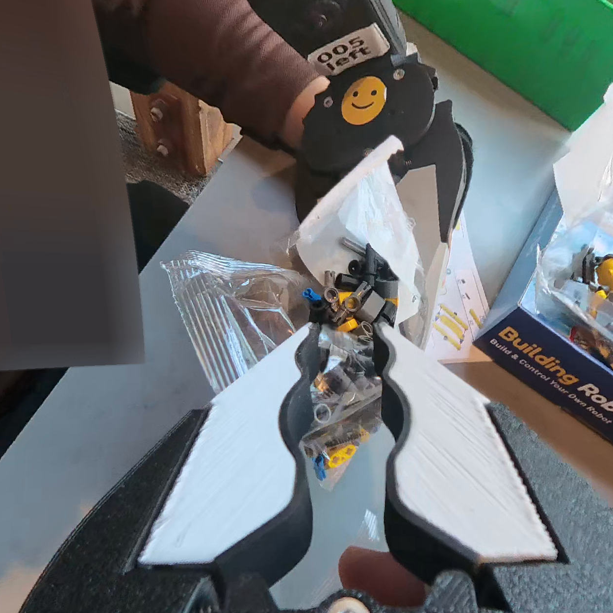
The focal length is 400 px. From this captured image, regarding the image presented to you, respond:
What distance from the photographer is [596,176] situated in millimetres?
244

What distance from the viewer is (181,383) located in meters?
0.246

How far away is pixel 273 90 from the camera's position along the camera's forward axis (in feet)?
1.047

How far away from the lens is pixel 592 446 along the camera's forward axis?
0.877ft

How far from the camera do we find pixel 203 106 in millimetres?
1071

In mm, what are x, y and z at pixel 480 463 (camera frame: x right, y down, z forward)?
(36, 32, 73)

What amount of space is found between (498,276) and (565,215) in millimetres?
66

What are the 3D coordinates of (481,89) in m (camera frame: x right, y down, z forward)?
(0.201, -0.236, 0.464)

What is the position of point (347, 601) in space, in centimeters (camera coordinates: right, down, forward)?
(0.6, 4.1, 4.8)

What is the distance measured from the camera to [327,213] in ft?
0.492

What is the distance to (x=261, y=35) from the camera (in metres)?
0.311

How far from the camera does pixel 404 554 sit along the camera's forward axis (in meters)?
0.066

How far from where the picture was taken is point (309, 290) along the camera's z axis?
6.12 inches
